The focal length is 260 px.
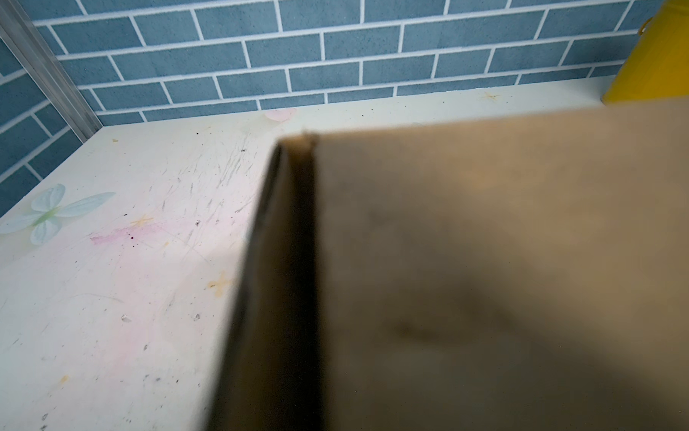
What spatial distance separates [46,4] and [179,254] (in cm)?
44.1

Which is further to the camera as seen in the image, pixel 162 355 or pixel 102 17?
pixel 102 17

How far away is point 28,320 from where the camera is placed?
187mm

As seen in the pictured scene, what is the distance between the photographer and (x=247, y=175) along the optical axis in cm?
31.8

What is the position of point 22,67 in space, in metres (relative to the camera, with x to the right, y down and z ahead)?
(-0.491, -0.212, 0.379)

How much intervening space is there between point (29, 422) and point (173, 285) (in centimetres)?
10.8

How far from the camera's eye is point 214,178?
0.316 m

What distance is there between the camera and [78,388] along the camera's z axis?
15.2 cm

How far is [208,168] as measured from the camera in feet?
1.094

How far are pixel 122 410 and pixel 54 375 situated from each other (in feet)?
0.217

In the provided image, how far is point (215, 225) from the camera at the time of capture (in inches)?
10.12

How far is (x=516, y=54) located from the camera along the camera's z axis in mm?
476

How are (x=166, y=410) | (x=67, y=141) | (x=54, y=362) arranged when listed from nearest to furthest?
(x=166, y=410) → (x=54, y=362) → (x=67, y=141)

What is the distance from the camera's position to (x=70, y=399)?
5.78 inches

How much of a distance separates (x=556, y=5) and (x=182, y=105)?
0.627 metres

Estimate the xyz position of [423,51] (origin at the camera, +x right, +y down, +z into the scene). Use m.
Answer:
(0.128, -0.250, 0.458)

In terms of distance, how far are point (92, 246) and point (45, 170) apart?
0.942ft

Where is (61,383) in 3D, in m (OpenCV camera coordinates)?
(-0.195, 0.107, 0.154)

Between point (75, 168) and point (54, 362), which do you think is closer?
point (54, 362)

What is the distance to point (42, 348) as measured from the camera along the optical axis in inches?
6.73

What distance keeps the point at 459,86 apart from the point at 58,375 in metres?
0.620

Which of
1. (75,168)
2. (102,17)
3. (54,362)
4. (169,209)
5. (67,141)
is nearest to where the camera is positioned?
(54,362)

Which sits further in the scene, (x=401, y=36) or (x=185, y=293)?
(x=401, y=36)
